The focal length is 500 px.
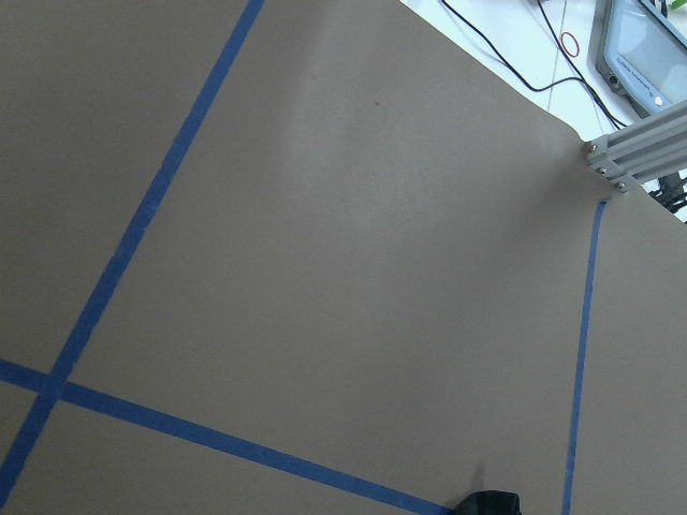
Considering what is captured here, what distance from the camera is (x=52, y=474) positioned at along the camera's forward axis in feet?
0.84

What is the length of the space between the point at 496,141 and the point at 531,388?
9.06 inches

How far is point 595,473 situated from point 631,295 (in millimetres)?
193

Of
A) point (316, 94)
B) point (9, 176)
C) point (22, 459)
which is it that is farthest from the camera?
point (316, 94)

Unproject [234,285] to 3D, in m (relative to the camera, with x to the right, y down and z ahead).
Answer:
(-0.071, 0.017, 0.324)

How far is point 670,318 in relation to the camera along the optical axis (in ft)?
1.82

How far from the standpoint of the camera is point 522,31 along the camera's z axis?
715mm

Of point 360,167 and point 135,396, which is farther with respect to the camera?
point 360,167

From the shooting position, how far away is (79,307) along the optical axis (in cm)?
27.8

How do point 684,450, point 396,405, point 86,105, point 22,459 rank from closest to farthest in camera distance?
point 22,459 → point 86,105 → point 396,405 → point 684,450

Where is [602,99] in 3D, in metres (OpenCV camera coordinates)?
(0.404, -0.252, 0.778)

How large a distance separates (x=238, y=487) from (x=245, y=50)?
11.69 inches

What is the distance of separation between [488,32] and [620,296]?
39.3cm

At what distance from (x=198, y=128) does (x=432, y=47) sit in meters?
0.24

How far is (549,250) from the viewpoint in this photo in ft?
1.58

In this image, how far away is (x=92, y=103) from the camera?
0.30m

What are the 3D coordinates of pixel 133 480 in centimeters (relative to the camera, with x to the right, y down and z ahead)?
(-11.5, 12.0, 27.3)

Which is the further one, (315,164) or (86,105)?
(315,164)

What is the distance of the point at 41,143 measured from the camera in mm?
286

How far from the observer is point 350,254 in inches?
14.63

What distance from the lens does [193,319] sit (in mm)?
307

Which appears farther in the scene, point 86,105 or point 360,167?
point 360,167

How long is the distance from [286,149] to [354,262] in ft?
0.32
